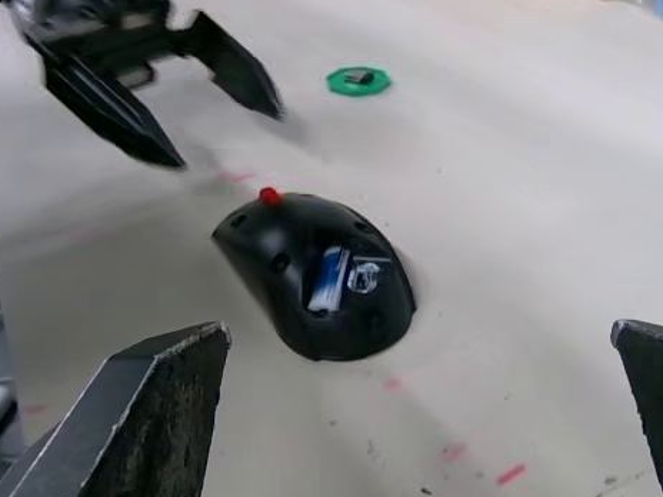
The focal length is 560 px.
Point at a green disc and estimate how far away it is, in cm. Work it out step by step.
Pixel: (359, 80)
Edge pixels: (327, 81), (390, 81)
Apparent size = 390 - 327 = 63 px
Actual size: about 4.7 cm
Distance = focal length * actual size / apparent size = 560 * 4.7 / 63 = 41.8 cm
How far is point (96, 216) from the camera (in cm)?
30.2
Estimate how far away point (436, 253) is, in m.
0.270
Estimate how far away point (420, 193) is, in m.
0.308
